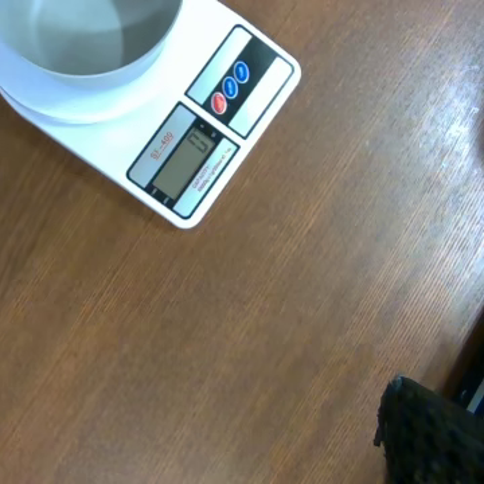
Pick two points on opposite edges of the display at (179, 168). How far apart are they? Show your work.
Actual size ≈ 5.1 cm
Edges: (163, 191), (204, 134)
Size in the image = √((204 - 163)² + (191 - 134)²) = 70 px
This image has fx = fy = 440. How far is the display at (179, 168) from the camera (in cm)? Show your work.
Distance = focal length × actual size / size in the image = 440 × 5.1 / 70 = 32.1 cm
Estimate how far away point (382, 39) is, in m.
0.34
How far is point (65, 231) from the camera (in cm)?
32.9
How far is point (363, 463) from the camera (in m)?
0.32
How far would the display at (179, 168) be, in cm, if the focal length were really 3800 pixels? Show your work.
Distance = focal length × actual size / size in the image = 3800 × 5.1 / 70 = 276.9 cm
